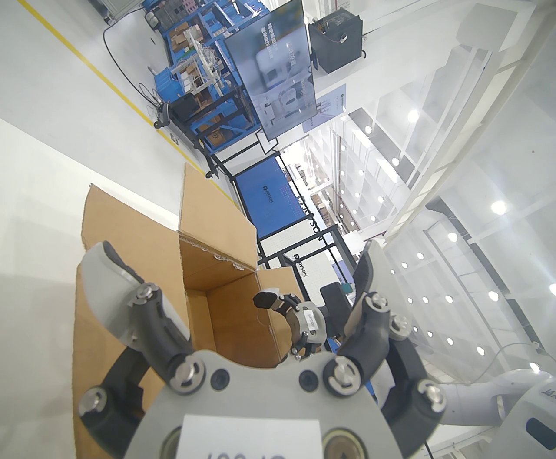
(1) How far is the surface at (x=377, y=154) from me, looking through this camera?
A. 19.8 ft
B. 35.0 ft
C. 11.2 ft
Solution: A
(2) Calculate the distance from the surface at (x=377, y=154) to the surface at (x=82, y=126).
A. 22.2 ft
B. 10.3 ft
C. 4.8 ft
D. 2.3 ft
Solution: A
(3) The surface at (x=82, y=126) and the surface at (x=363, y=192): which one is nearer to the camera?
A. the surface at (x=363, y=192)
B. the surface at (x=82, y=126)
Solution: B
(4) Tell me: the surface at (x=353, y=45) or the surface at (x=125, y=66), which is nearer the camera?
A. the surface at (x=125, y=66)
B. the surface at (x=353, y=45)
Solution: A
(5) I'd like the distance from the camera to the surface at (x=335, y=50).
A. 1.4 ft
B. 2.6 ft
C. 4.9 ft
D. 9.3 ft
Solution: D
